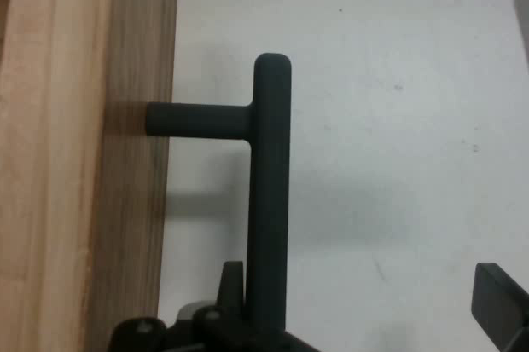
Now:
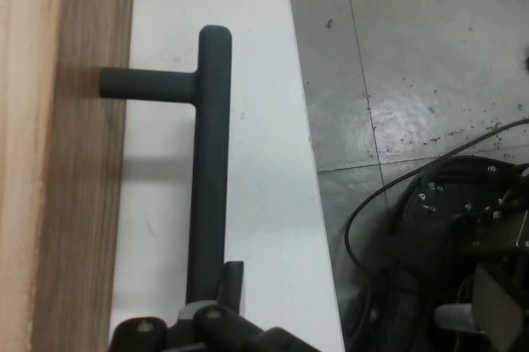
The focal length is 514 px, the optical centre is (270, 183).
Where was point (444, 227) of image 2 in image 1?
out of view
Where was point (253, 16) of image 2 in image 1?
[478, 38]
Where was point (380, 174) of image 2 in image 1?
hidden
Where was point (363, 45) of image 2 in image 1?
hidden
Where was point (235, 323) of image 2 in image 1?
on the gripper
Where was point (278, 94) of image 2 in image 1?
[511, 123]
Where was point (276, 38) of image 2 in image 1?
[504, 62]
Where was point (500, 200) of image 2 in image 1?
out of view
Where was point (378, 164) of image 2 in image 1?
hidden
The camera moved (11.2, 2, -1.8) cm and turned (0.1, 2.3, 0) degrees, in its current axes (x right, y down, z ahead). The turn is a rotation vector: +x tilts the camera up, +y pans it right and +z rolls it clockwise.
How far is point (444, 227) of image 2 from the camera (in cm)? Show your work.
Match in image 1: out of view, so can't triangulate
Depth by eye: about 72.1 cm
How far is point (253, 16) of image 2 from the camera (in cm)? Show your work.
Match in image 1: (478, 38)
Lens distortion: small
Corrected for the turn = (478, 38) rotated by (-0.1, -2.3, 0) degrees = (454, 41)
Parallax in x = 454 - 253 = 201 px
Pixels from centre = 454 - 270 = 184 px
Depth = (focal length * move right - pixels from centre * move ahead) / parallax = (514 * 11.2 - 184 * (-1.8)) / 201 = (5756.8 - (-331.2)) / 201 = 6088 / 201 = 30.3 cm
